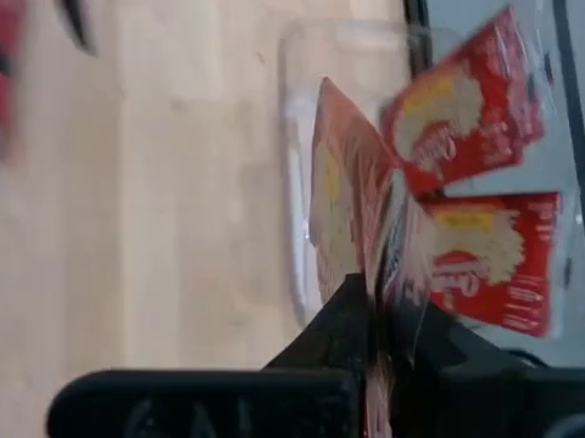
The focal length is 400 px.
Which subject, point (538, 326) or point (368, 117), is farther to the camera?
point (368, 117)

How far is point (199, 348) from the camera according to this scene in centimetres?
36.4

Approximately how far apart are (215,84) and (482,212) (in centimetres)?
27.7

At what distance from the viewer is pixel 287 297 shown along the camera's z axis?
0.381 metres

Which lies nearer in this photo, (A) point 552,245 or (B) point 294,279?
(A) point 552,245

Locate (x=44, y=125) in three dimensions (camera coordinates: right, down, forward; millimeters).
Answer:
(-219, -83, 368)

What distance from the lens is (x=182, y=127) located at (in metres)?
0.387

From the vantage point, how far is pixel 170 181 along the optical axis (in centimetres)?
37.9

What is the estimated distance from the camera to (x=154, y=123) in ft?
1.258

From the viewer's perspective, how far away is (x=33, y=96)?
36.9 cm

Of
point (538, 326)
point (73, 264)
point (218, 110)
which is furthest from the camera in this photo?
point (218, 110)

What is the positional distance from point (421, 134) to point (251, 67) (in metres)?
0.184

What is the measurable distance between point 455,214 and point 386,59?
207 mm

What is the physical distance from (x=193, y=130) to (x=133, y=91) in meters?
0.065

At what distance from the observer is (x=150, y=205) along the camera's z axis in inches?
14.70

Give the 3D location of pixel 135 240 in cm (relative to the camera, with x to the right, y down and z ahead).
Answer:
(-14.0, 1.9, 36.8)

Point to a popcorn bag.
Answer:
(356,231)

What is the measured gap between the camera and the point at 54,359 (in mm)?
345
